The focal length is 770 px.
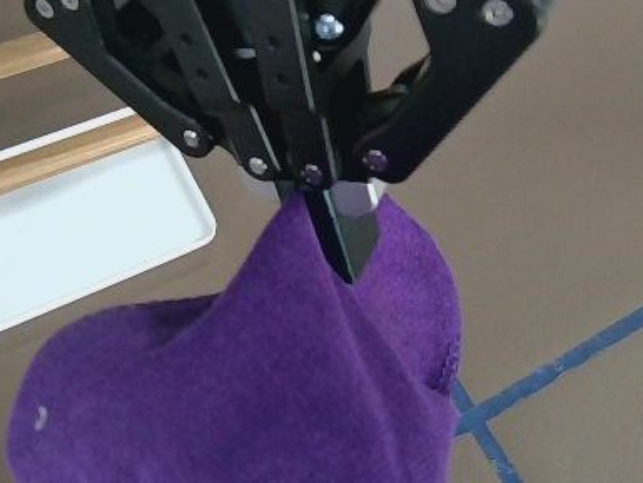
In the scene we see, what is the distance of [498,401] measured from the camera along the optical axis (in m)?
0.443

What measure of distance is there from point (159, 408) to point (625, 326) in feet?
1.200

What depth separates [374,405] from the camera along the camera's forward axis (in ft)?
0.560

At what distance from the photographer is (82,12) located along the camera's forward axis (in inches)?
6.25

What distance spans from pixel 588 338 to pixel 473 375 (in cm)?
7.6

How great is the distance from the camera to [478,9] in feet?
0.405

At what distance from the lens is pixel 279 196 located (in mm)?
191

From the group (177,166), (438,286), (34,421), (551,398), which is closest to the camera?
(34,421)

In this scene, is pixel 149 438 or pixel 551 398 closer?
pixel 149 438

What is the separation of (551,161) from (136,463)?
0.406m

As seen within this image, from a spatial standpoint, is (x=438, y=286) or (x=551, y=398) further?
(x=551, y=398)

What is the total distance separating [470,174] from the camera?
0.508 metres

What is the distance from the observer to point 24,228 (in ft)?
1.485

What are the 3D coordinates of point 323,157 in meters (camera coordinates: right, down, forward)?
(0.000, -0.019, 0.170)

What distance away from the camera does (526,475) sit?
42.8 cm

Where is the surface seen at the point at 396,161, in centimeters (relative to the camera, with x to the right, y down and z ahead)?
(1.6, -1.7, 16.4)

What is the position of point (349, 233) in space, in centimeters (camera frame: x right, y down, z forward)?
(0.7, -0.2, 19.6)

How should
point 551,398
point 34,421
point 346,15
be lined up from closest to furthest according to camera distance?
point 346,15 < point 34,421 < point 551,398

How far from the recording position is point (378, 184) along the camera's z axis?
0.179 m

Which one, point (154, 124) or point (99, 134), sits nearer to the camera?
point (154, 124)

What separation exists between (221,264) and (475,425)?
16.9 centimetres

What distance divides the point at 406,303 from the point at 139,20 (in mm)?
102
